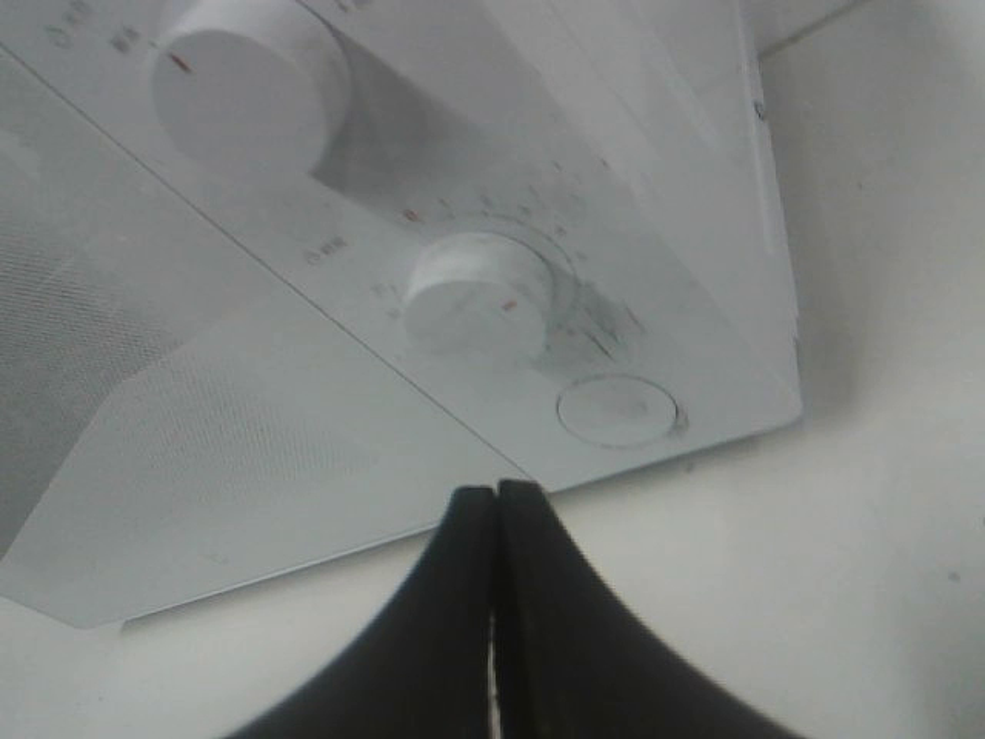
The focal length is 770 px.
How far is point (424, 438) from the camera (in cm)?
26.0
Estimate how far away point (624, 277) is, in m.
0.195
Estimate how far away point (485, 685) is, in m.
0.069
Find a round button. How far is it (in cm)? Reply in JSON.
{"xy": [616, 410], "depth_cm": 23.5}
